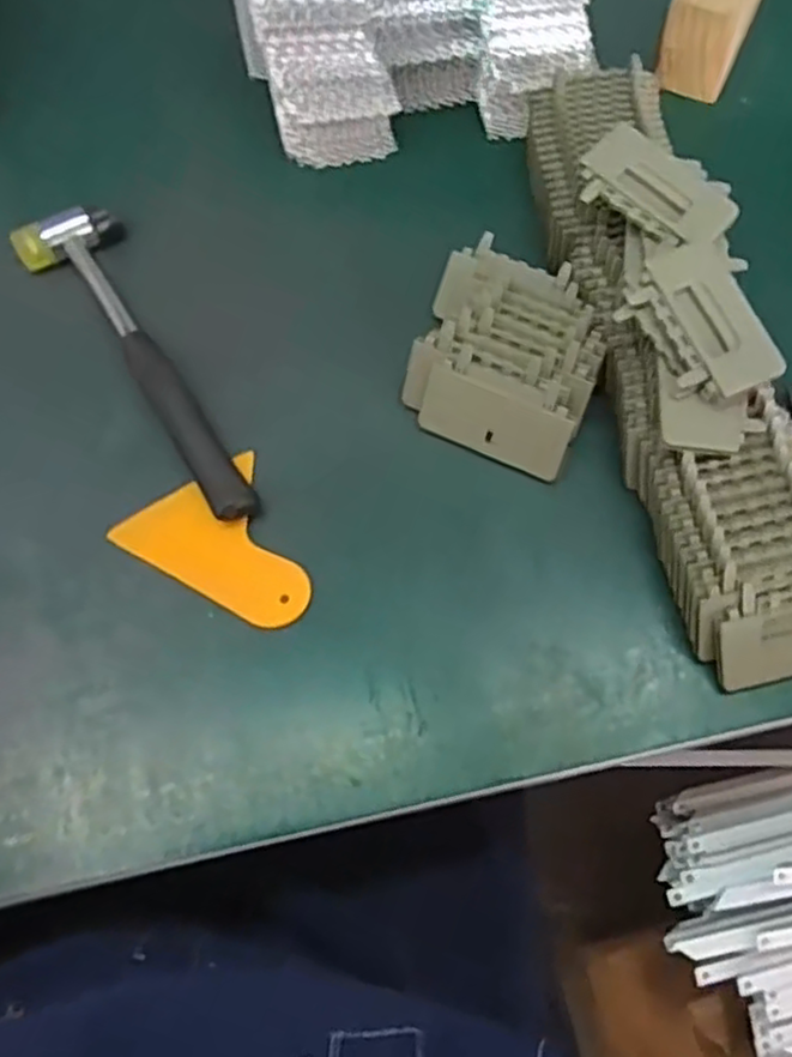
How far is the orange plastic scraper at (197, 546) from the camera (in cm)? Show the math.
Endpoints: (144, 507), (310, 605)
True span ~ 10.3 cm
Span in the image = sqrt((310 - 144)**2 + (605 - 507)**2) = 193 px
Focal length ~ 830 px
Distance = focal length * true span / span in the image = 830 * 10.3 / 193 = 44.3 cm
